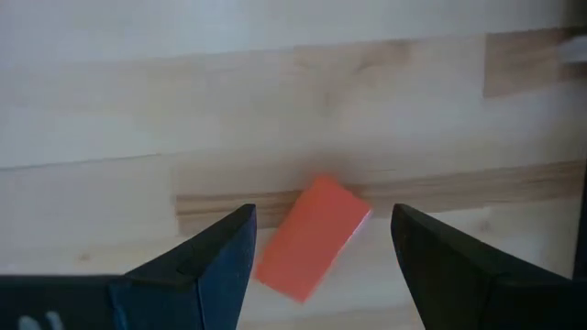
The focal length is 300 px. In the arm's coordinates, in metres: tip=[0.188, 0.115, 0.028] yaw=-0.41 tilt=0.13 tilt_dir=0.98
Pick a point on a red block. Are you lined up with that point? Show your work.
Red block: pixel (313, 237)
Spot straight below the gripper: (317, 189)
Gap right in the picture ≈ -0.003 m
Gap up in the picture ≈ -0.022 m
Picture right, in the arm's axes = (cos(yaw), sin(yaw)) = (cos(-0.41), sin(-0.41)) = (0.917, -0.399)
Picture up, in the arm's axes = (-sin(yaw), cos(yaw)) = (0.399, 0.917)
Move = gap right × picture right + gap up × picture up = -0.003 × (0.917, -0.399) + (-0.022) × (0.399, 0.917) = (-0.012, -0.019) m
Target = tip + move = (0.188, 0.115) + (-0.012, -0.019) = (0.176, 0.096) m
Length of the move = √((-0.012)² + (-0.019)²) = 0.022 m
Lined up (within 0.02 m)? 0.022 ≥ 0.02, so no
